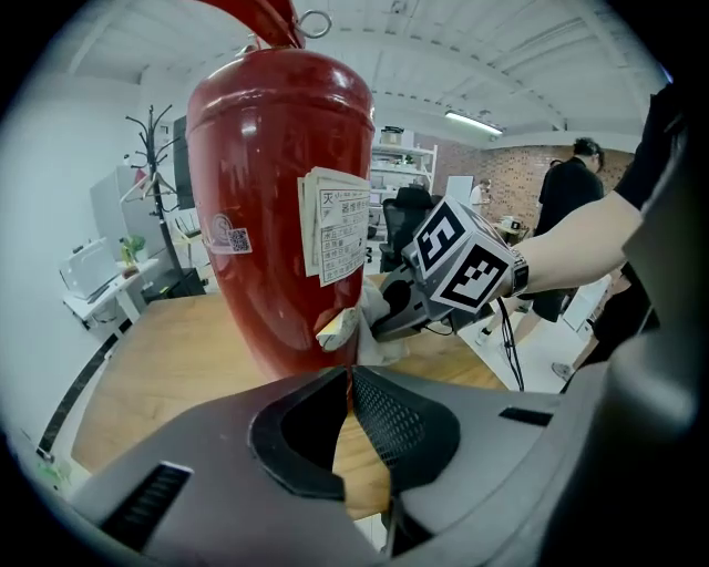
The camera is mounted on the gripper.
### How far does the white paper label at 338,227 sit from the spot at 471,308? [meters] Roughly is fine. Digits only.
0.14

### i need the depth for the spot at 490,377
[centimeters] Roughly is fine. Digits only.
27

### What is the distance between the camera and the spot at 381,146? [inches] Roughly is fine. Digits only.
99

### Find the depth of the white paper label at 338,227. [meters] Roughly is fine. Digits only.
0.09

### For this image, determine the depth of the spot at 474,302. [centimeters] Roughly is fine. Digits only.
13

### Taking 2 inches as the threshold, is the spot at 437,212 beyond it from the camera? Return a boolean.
true

